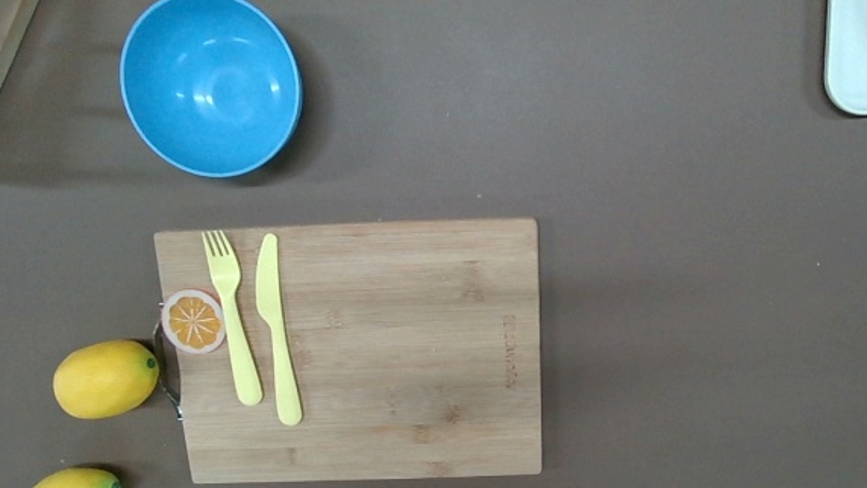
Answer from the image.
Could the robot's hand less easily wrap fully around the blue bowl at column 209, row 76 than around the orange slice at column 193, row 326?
Yes
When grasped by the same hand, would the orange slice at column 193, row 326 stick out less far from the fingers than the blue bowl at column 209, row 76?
Yes
